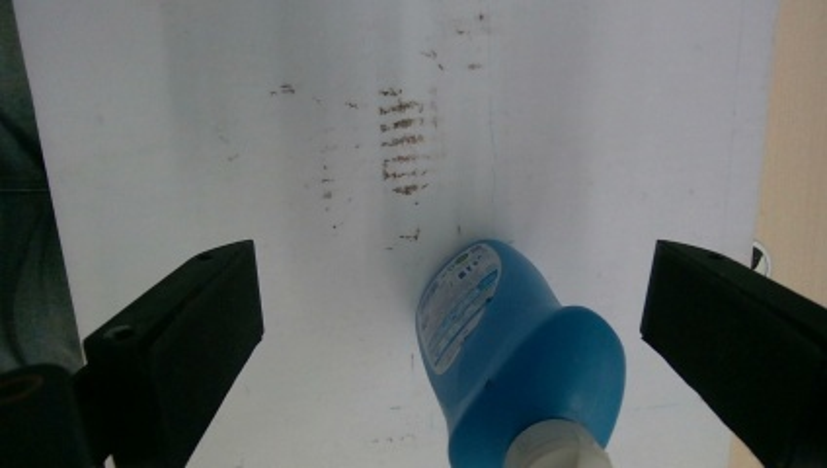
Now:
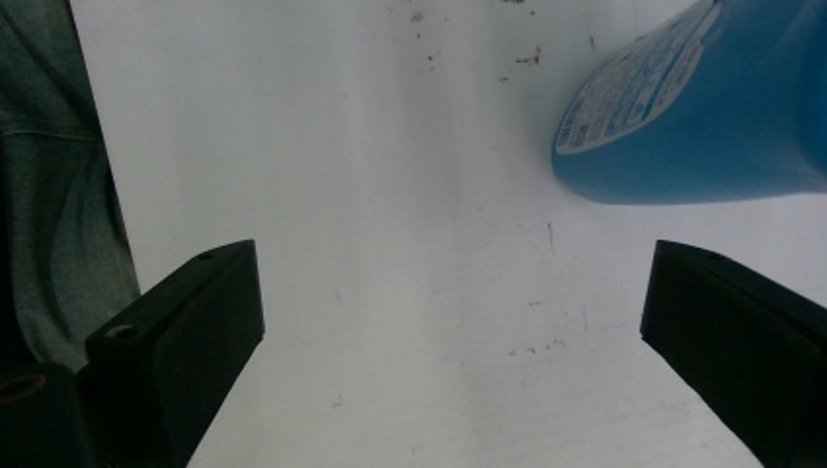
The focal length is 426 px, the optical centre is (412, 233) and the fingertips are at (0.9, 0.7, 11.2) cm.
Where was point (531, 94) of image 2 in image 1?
[408, 262]
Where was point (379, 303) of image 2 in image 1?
[280, 397]
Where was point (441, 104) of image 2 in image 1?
[339, 261]
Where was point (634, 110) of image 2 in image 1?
[437, 348]
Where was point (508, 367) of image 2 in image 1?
[371, 450]
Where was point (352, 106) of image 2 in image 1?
[270, 254]
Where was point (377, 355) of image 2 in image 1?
[275, 434]
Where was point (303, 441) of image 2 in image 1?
out of view
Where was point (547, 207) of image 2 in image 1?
[411, 342]
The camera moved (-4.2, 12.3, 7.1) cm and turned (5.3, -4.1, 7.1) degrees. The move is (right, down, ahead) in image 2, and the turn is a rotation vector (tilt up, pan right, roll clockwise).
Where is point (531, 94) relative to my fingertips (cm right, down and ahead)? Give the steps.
In image 1: (408, 262)
Lens distortion: small
With the camera's turn undone = (408, 262) rotated by (-5.3, 4.1, -7.1) degrees = (445, 300)
Parallax in y = 300 - 94 = 206 px
Pixels from centre = 300 - 233 = 67 px
Depth = (focal length × move down - pixels from centre × move ahead) / parallax = (426 × 12.3 - 67 × 7.1) / 206 = (5239.8 - 475.7) / 206 = 4764.1 / 206 = 23.1 cm
Right of the camera = (x - centre x) × depth / focal length = (531 - 412) × 23.1 / 426 = 6.5 cm
Down from the camera = (y - centre y) × depth / focal length = (94 - 233) × 23.1 / 426 = -7.5 cm
From the fingertips = (right, down, depth) - fingertips = (6.5, -7.5, 23.1) - (0.9, 0.7, 11.2) = (5.6, -8.2, 11.9) cm
If I closed now, would that point be between the fingertips? no
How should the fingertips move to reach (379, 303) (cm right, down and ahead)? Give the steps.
In image 1: (280, 397)
Lens distortion: small
With the camera's turn undone = (280, 397) rotated by (-5.3, 4.1, -7.1) degrees = (332, 454)
Parallax in y = 454 - 303 = 151 px
Pixels from centre = 454 - 233 = 221 px
Depth = (focal length × move down - pixels from centre × move ahead) / parallax = (426 × 12.3 - 221 × 7.1) / 151 = (5239.8 - 1569.1) / 151 = 3670.7 / 151 = 24.3 cm
Right of the camera = (x - centre x) × depth / focal length = (379 - 412) × 24.3 / 426 = -1.9 cm
Down from the camera = (y - centre y) × depth / focal length = (303 - 233) × 24.3 / 426 = 4.0 cm
From the fingertips = (right, down, depth) - fingertips = (-1.9, 4.0, 24.3) - (0.9, 0.7, 11.2) = (-2.8, 3.3, 13.1) cm
If I closed now, would that point be between the fingertips? no
